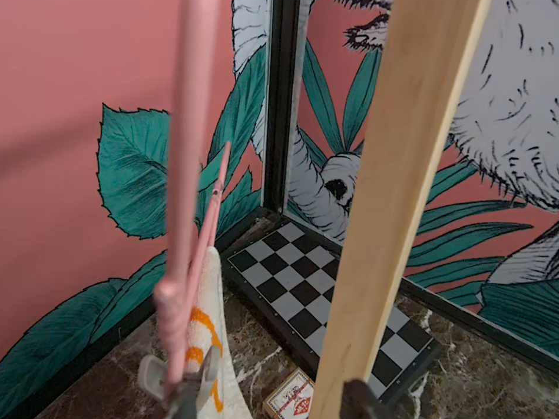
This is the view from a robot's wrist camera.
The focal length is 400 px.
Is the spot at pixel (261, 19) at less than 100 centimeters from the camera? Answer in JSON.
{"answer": true}
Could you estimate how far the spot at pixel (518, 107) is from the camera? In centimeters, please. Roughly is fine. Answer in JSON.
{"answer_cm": 48}
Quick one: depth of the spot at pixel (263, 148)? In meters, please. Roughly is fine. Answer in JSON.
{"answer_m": 0.69}
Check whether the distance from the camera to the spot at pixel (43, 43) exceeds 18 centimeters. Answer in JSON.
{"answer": true}
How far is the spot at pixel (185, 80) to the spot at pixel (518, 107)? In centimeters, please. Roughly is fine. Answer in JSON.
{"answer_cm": 52}
